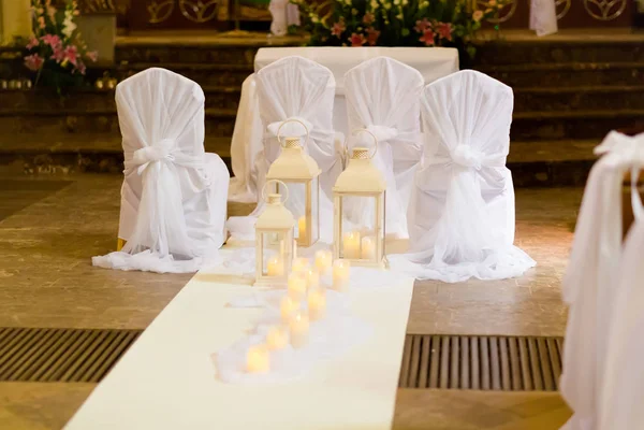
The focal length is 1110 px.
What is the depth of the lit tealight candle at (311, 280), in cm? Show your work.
Edges: (311, 268), (311, 288)
True size ≈ 9.4 cm
Size in the image = 288 - 268 = 20 px
Distance = focal length × true size / size in the image = 1110 × 9.4 / 20 = 521.7 cm
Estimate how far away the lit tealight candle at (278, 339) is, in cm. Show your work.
Edges: (275, 326), (275, 350)
True size ≈ 9.7 cm
Size in the image = 350 - 326 = 24 px
Distance = focal length × true size / size in the image = 1110 × 9.7 / 24 = 448.6 cm
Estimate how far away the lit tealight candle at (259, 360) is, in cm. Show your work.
Edges: (257, 344), (257, 373)
True size ≈ 10.8 cm
Size in the image = 373 - 344 = 29 px
Distance = focal length × true size / size in the image = 1110 × 10.8 / 29 = 413.4 cm
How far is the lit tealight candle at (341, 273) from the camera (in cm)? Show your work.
Edges: (341, 259), (340, 291)
True size ≈ 15.5 cm
Size in the image = √((341 - 340)² + (291 - 259)²) = 32 px
Distance = focal length × true size / size in the image = 1110 × 15.5 / 32 = 537.7 cm
